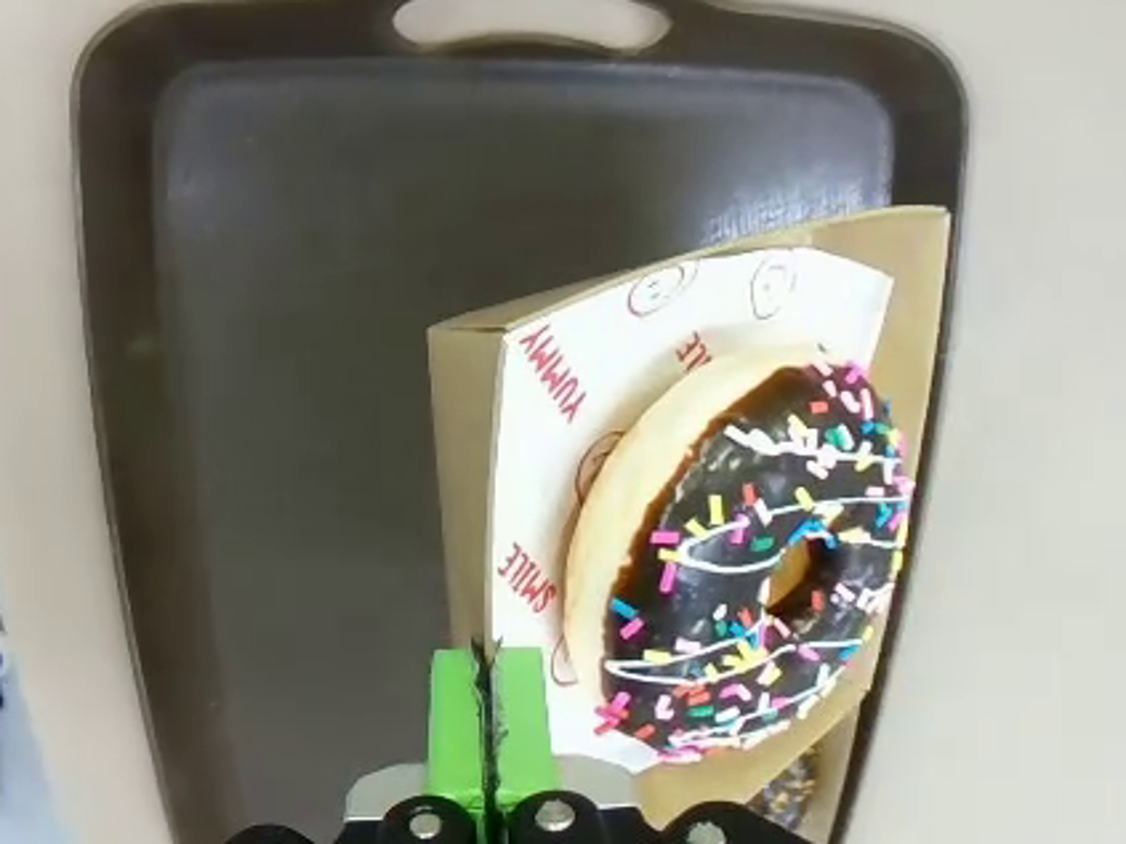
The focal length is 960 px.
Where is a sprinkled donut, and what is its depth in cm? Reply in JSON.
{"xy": [765, 456], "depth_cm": 16.7}
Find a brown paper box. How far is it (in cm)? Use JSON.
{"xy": [901, 238], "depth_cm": 18.8}
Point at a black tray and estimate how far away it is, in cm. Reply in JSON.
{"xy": [310, 185], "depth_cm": 30.5}
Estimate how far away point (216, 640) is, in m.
0.357
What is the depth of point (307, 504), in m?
0.339
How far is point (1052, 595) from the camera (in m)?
0.369
